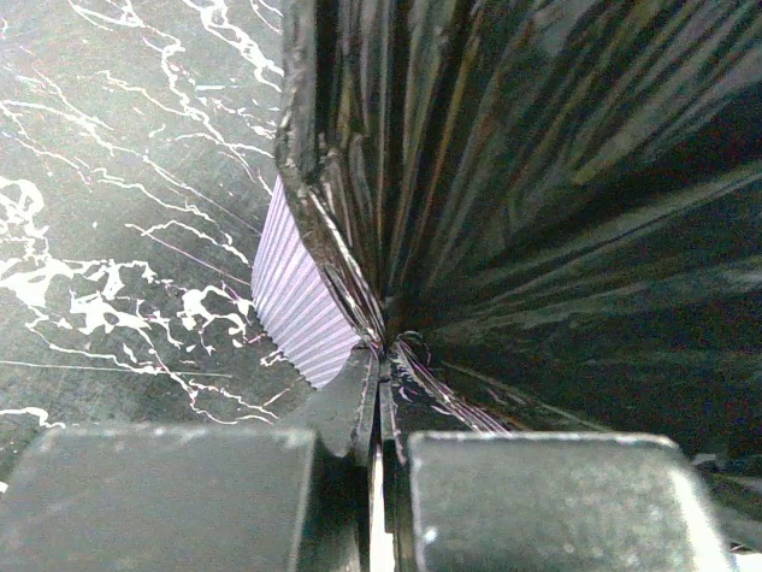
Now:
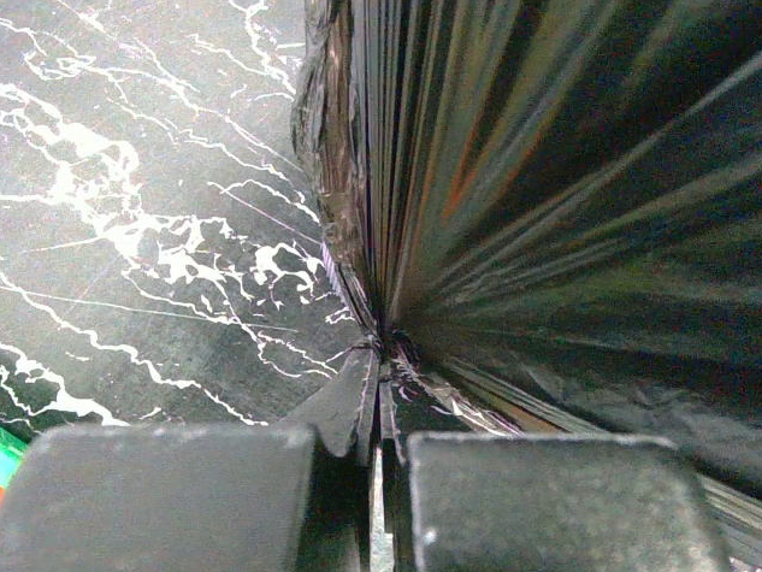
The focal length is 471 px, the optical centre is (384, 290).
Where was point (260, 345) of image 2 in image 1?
[192, 393]
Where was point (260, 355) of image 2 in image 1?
[192, 405]
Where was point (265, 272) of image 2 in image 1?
[194, 317]
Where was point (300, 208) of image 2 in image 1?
[228, 250]
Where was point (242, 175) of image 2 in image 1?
[164, 216]
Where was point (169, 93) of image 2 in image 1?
[78, 130]
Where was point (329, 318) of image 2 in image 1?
[264, 360]
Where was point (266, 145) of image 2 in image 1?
[189, 185]
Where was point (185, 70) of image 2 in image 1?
[96, 107]
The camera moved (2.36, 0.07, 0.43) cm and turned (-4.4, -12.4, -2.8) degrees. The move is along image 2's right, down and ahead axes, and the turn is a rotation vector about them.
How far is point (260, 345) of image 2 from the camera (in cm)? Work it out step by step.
In image 1: (192, 393)
Lens distortion: small
Corrected for the turn = (192, 393) rotated by (4.4, 12.4, 2.8) degrees = (301, 344)
Disparity in x = 301 - 260 = 41 px
Pixels from centre = 301 - 384 = -83 px
Depth = (focal length * move right - pixels from centre * move ahead) / disparity = (471 * 2.36 - (-83) * 0.43) / 41 = (1111.56 - (-35.69)) / 41 = 1147.25 / 41 = 28.0 cm
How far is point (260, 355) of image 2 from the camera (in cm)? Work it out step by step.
In image 1: (192, 405)
Lens distortion: small
Corrected for the turn = (192, 405) rotated by (4.4, 12.4, 2.8) degrees = (301, 355)
Disparity in x = 301 - 260 = 41 px
Pixels from centre = 301 - 384 = -83 px
Depth = (focal length * move right - pixels from centre * move ahead) / disparity = (471 * 2.36 - (-83) * 0.43) / 41 = (1111.56 - (-35.69)) / 41 = 1147.25 / 41 = 28.0 cm
